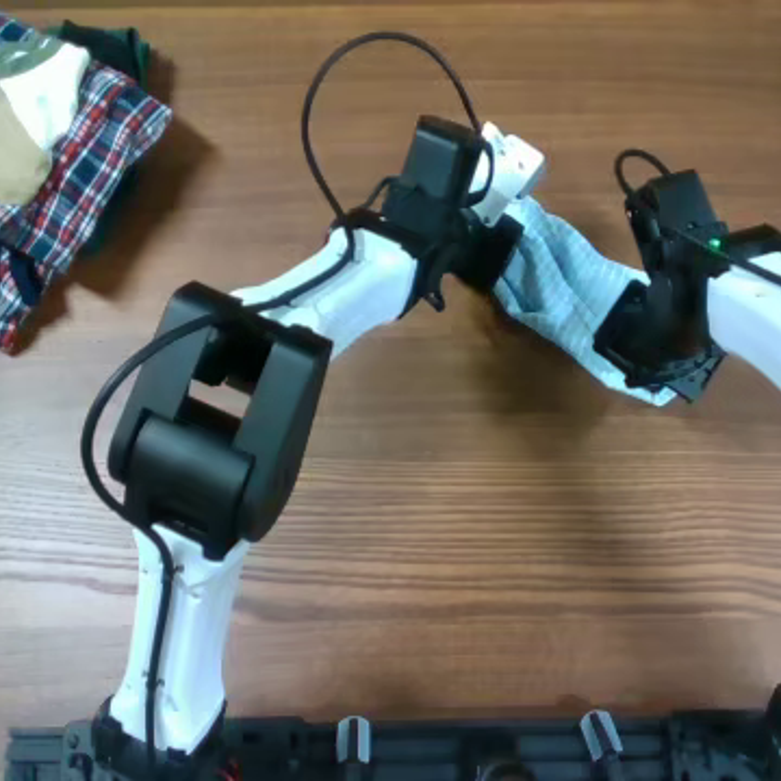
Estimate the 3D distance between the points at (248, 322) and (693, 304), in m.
0.302
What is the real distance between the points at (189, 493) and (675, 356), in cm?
40.9
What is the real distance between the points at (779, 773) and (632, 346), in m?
0.344
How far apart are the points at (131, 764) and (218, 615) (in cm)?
14.7
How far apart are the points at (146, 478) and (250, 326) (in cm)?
10.2
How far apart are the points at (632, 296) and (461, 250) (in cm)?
15.0
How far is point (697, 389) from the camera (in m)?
0.825
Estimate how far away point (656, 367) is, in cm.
81.7
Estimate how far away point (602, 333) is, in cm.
82.8
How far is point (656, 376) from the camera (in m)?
0.824
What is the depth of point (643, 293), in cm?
84.1
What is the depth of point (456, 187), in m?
0.780
